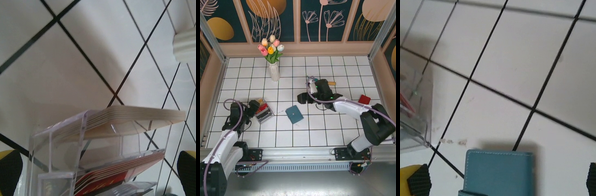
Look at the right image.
<question>Estimate how far the card holder located at x=499, y=186 sits to the left or right of the gripper tips.</question>
<answer>Left: 0.6 centimeters.</answer>
<question>Determine the axial distance between the fingertips and the card holder located at x=499, y=186.</question>
<answer>6.8 centimeters.</answer>
